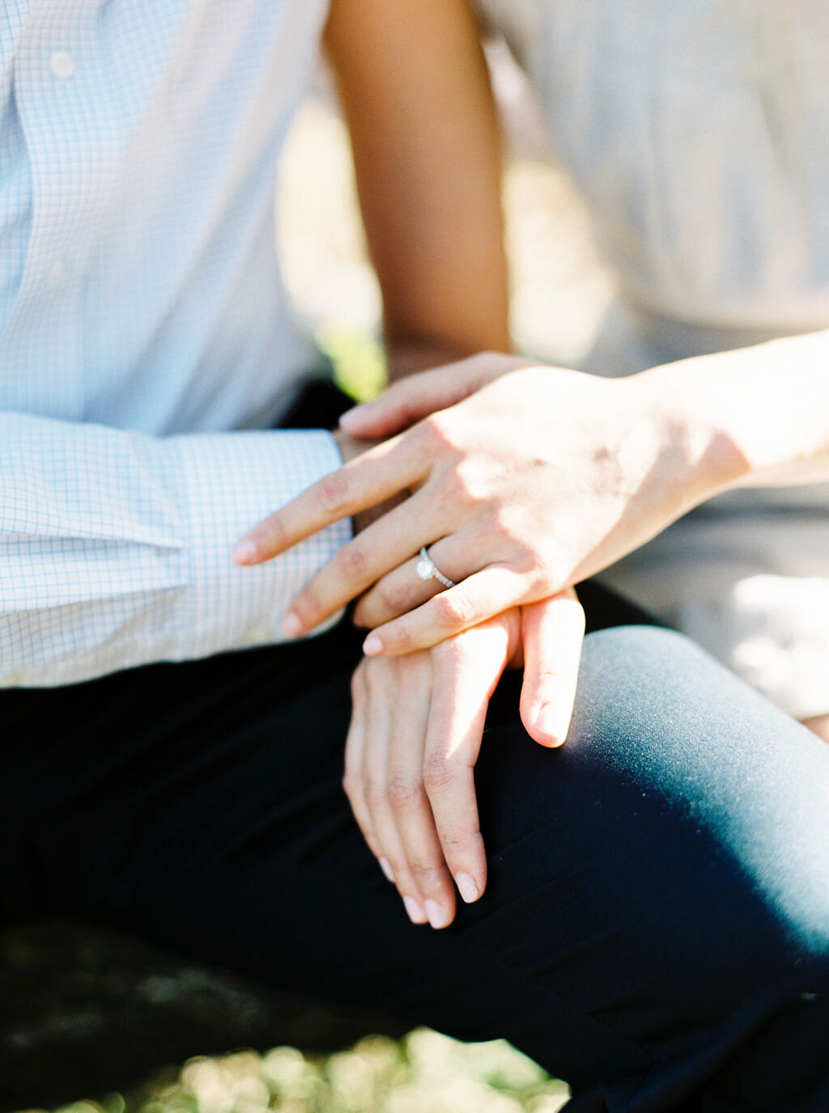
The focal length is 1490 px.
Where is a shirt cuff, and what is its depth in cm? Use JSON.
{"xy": [227, 515], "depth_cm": 55.9}
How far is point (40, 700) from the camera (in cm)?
59.7
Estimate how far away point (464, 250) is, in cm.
67.3
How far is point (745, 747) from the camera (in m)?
0.522
